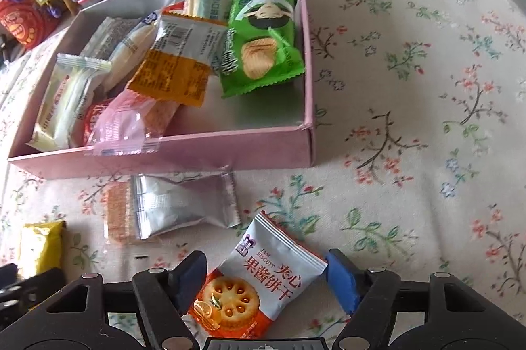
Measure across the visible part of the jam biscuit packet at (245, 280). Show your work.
Real size ~ 3.7 cm
Edges: (222, 262), (282, 310)
Size in the image = sqrt((282 - 222)**2 + (310 - 262)**2) = 77 px
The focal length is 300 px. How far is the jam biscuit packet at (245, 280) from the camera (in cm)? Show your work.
Distance = focal length * real size / size in the image = 300 * 3.7 / 77 = 14.4 cm
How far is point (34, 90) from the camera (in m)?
0.211
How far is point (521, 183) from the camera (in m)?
0.149
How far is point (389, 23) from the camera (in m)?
0.219
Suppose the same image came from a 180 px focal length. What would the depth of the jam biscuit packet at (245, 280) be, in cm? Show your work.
Distance = focal length * real size / size in the image = 180 * 3.7 / 77 = 8.6 cm
